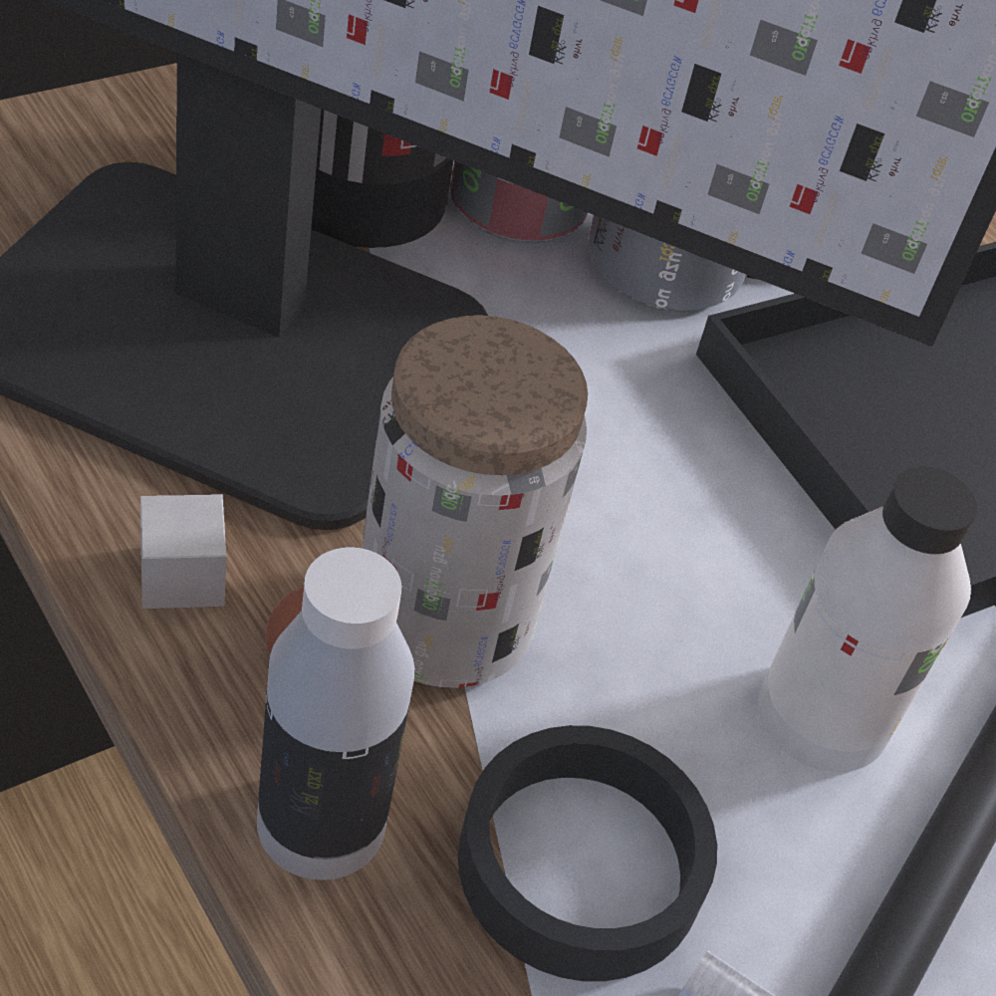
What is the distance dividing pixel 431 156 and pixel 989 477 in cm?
31.0

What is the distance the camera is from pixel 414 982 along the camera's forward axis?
57.8cm

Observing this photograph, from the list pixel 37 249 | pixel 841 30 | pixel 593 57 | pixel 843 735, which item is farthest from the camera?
pixel 37 249

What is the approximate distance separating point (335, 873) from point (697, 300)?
1.198 ft

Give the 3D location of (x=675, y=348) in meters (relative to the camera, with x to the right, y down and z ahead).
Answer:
(0.088, -0.074, 0.820)

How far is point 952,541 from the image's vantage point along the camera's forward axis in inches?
22.82

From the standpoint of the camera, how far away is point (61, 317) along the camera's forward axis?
0.756 m

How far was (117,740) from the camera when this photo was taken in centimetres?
64.9

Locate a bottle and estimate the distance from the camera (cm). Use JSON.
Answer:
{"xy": [871, 624], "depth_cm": 59.8}

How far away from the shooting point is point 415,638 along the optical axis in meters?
0.636

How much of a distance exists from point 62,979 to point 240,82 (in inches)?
39.68

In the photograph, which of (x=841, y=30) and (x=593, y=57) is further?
(x=593, y=57)

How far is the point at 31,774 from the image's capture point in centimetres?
156.5

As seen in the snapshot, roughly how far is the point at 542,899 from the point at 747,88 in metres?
0.299

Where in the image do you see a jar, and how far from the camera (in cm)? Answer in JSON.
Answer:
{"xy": [474, 489], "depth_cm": 57.1}

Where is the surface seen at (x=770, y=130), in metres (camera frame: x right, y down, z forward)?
(0.096, -0.129, 0.582)

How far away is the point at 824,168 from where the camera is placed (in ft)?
1.915

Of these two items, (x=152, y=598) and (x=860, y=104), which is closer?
(x=860, y=104)

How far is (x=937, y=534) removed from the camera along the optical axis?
575mm
